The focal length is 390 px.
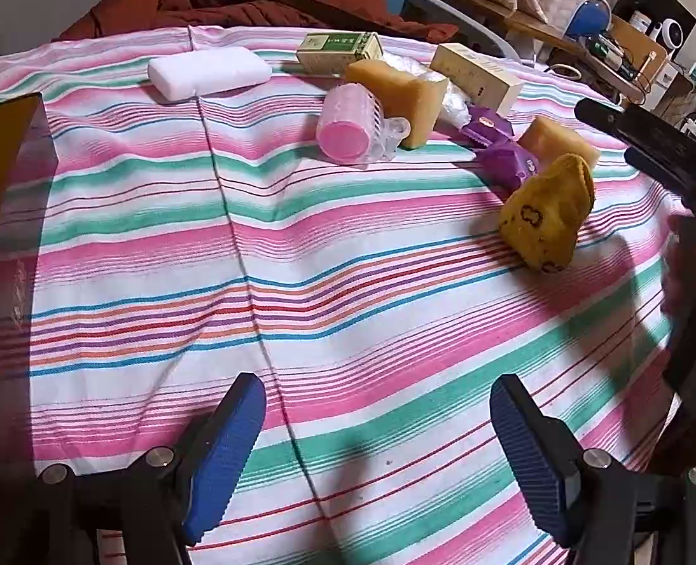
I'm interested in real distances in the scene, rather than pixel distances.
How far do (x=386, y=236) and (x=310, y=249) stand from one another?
0.045 m

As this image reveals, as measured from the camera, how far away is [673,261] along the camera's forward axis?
0.181 metres

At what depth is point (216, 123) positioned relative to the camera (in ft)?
0.841

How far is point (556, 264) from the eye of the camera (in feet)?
0.745

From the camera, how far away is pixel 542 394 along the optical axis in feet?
0.599

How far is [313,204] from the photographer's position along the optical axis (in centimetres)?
22.8

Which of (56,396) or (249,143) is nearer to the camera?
(56,396)

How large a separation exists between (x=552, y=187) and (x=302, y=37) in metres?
0.348

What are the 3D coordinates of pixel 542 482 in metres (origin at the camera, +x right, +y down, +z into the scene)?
(0.041, 0.043, 0.069)

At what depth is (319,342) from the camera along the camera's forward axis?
0.176 metres

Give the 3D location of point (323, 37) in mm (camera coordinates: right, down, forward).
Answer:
(-26, -222, 306)

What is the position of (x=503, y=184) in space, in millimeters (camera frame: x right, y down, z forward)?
(123, -78, 286)

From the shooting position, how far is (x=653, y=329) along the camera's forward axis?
0.777 ft

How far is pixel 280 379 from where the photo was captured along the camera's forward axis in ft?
0.518

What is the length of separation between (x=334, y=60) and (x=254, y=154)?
0.128 m

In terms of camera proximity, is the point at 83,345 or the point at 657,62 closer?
the point at 83,345

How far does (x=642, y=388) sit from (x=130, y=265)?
316 mm

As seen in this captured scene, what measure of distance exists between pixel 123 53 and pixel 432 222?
356 millimetres

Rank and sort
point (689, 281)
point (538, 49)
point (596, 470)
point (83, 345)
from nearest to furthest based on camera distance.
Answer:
1. point (596, 470)
2. point (83, 345)
3. point (689, 281)
4. point (538, 49)

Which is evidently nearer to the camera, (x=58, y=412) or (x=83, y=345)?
(x=58, y=412)

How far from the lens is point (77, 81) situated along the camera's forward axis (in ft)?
0.837

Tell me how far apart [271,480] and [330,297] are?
0.092m

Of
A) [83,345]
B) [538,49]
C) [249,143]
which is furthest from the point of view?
[538,49]
